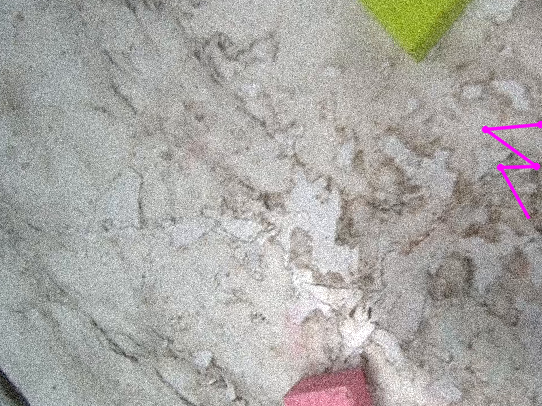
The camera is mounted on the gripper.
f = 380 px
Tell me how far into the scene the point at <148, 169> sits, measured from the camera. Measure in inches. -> 7.5 inches
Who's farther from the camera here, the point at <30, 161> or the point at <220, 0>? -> The point at <30, 161>
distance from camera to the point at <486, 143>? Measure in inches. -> 4.7 inches
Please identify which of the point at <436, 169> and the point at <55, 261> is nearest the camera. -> The point at <436, 169>
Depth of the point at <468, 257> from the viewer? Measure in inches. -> 4.8 inches
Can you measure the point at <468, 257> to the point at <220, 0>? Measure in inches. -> 5.3 inches
